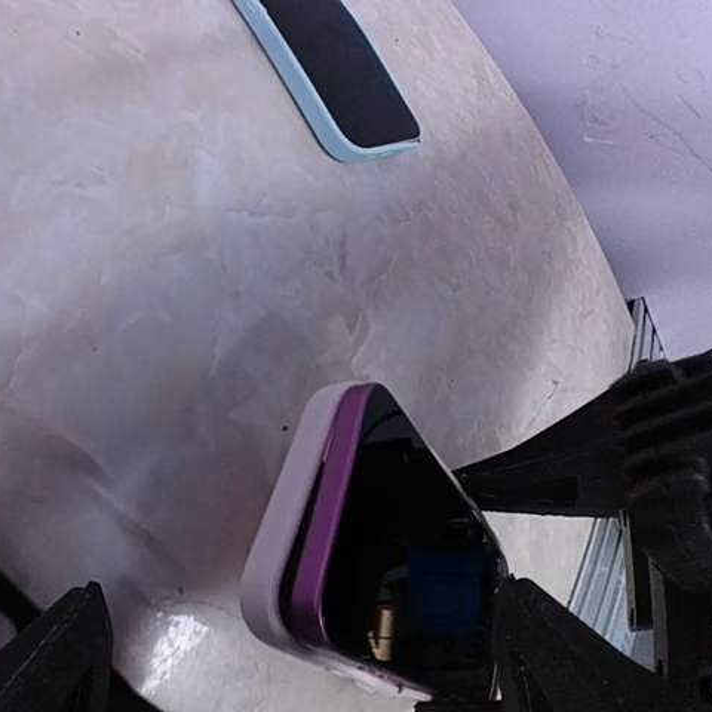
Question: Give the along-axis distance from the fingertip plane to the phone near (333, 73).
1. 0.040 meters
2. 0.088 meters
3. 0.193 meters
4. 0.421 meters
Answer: 3. 0.193 meters

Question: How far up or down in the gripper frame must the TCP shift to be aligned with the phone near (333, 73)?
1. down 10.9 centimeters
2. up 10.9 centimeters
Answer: 2. up 10.9 centimeters

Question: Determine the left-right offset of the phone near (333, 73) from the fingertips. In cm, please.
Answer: right 1.8 centimeters

